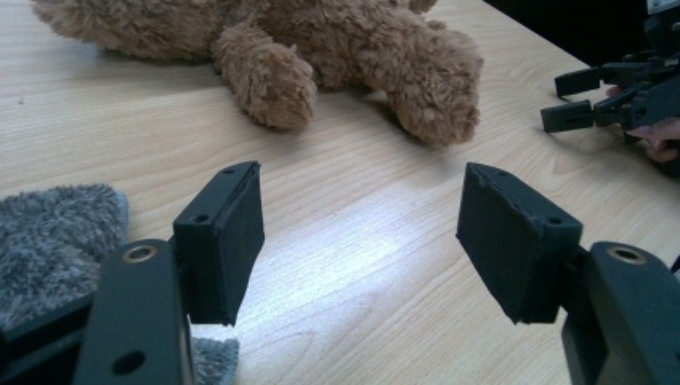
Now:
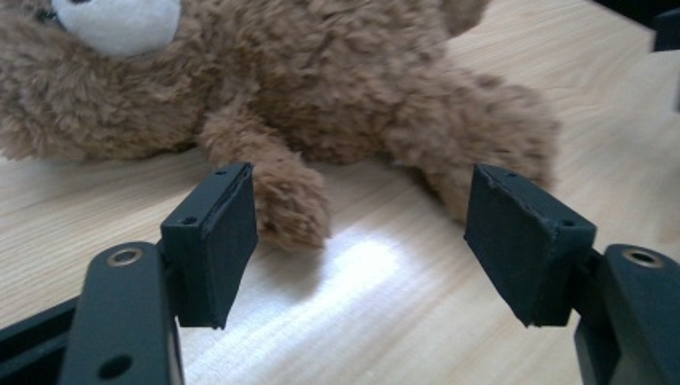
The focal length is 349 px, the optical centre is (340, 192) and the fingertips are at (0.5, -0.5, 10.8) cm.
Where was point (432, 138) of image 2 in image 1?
[393, 60]
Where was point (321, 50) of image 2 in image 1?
out of view
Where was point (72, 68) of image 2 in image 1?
out of view
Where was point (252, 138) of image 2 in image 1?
[260, 41]
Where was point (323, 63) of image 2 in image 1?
out of view
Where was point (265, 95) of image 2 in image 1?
[273, 13]
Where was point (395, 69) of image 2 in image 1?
[370, 3]
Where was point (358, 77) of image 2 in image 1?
[344, 4]
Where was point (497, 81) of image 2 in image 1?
[441, 25]
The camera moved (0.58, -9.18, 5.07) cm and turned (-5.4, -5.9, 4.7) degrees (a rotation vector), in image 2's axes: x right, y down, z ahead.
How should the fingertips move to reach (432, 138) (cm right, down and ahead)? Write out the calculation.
In image 1: (393, 60)
Lens distortion: small
Without the rotation = (393, 60) rotated by (5.4, 5.9, -4.7) degrees = (420, 12)
Disparity in y = 12 − 138 = -126 px
Pixels from centre = 12 − 192 = -180 px
Depth = (focal length × move down − pixels from centre × move ahead) / disparity = (349 × (-9.18) − (-180) × 5.07) / (-126) = (-3203.82 − (-912.6)) / (-126) = -2291.22 / (-126) = 18.2 cm
Right of the camera = (x − centre x) × depth / focal length = (432 − 340) × 18.2 / 349 = 4.8 cm
Down from the camera = (y − centre y) × depth / focal length = (138 − 192) × 18.2 / 349 = -2.8 cm
Offset = (right, down, depth) − fingertips = (4.8, -2.8, 18.2) − (0.5, -0.5, 10.8) = (4.3, -2.3, 7.4) cm
Is that point where the fingertips would close? no
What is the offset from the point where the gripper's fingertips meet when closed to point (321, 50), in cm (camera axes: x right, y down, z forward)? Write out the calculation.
In image 1: out of view, so can't triangulate
Depth by eye ≈ 16.8 cm
Right of the camera = (x − centre x) × depth / focal length = (321 − 340) × 16.8 / 349 = -0.9 cm
Down from the camera = (y − centre y) × depth / focal length = (50 − 192) × 16.8 / 349 = -6.8 cm
Offset = (right, down, depth) − fingertips = (-0.9, -6.8, 16.8) − (0.5, -0.5, 10.8) = (-1.4, -6.3, 6.0) cm
Is that point where the fingertips would close? no
